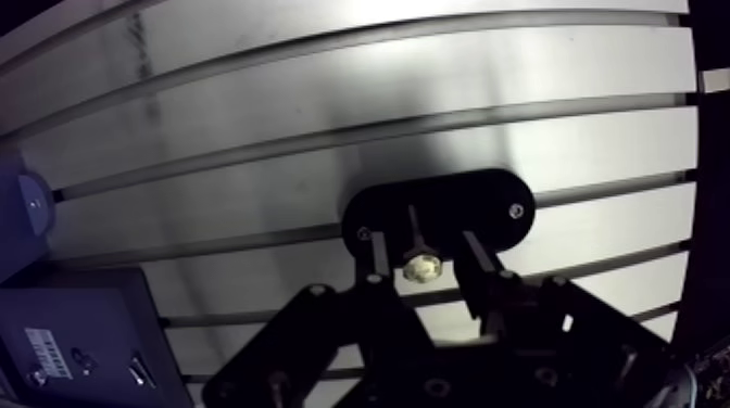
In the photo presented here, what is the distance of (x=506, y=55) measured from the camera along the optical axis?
0.193m

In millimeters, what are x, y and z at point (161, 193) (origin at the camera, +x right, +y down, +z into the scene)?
(-110, -9, 227)

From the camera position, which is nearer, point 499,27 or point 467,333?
point 499,27

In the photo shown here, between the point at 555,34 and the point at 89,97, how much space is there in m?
0.269

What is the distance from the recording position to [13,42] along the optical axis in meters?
0.201

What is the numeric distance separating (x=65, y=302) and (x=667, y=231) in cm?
42.3

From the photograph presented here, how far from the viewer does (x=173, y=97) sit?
20.9 centimetres

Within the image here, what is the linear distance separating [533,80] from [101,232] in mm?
275

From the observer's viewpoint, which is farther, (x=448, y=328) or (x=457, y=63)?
(x=448, y=328)

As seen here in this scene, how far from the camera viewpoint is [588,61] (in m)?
0.190

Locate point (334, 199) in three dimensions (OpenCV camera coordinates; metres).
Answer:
(-0.008, -0.005, 0.222)

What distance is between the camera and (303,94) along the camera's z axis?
0.206m

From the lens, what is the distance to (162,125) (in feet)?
0.703

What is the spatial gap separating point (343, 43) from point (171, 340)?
8.69 inches

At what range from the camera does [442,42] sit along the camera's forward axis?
0.637 ft

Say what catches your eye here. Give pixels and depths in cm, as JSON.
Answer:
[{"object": "black oval plate", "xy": [495, 206], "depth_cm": 21.1}, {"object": "slotted aluminium table", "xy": [325, 66], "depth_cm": 20.1}]

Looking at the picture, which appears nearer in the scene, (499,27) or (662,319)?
(499,27)

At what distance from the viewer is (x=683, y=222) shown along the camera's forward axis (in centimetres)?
21.2
